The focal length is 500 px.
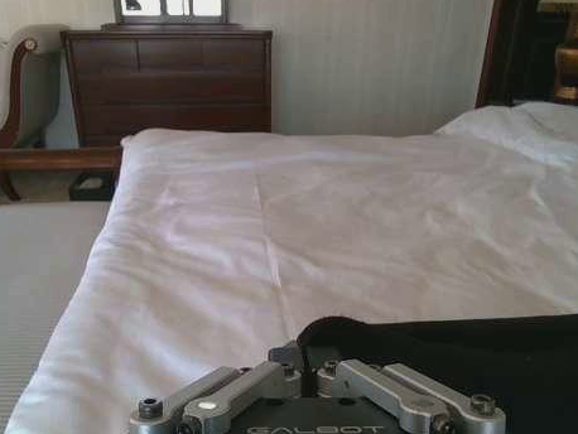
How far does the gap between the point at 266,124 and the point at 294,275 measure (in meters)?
2.44

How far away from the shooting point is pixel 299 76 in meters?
3.46

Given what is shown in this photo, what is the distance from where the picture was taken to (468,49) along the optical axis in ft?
11.69

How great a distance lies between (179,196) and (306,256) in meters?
0.38

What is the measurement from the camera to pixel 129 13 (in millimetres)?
3112

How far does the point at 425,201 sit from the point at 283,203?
0.30 metres

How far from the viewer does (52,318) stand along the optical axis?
0.91 m

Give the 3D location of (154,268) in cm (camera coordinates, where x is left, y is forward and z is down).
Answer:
(21.1, 76.9, 8.0)

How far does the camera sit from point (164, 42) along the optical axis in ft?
9.20

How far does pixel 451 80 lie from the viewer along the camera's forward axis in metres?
3.63

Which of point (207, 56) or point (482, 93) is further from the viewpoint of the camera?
point (482, 93)

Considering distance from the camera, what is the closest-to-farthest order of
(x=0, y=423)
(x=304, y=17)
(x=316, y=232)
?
(x=0, y=423) → (x=316, y=232) → (x=304, y=17)

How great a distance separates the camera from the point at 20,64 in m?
2.50

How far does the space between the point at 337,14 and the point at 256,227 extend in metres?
2.84

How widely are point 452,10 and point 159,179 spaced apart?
117.90 inches

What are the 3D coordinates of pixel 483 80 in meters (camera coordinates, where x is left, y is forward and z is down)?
(-1.360, 3.554, -0.955)

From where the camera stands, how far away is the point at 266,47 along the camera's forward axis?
9.503ft

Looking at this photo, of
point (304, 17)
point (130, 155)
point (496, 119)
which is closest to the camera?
point (130, 155)

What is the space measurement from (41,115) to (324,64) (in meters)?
1.85

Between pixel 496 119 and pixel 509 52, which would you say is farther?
pixel 509 52

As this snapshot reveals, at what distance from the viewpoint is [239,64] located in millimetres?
2912

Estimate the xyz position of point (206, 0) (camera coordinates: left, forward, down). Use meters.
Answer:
(0.522, 3.160, -1.357)

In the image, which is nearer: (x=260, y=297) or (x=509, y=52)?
(x=260, y=297)
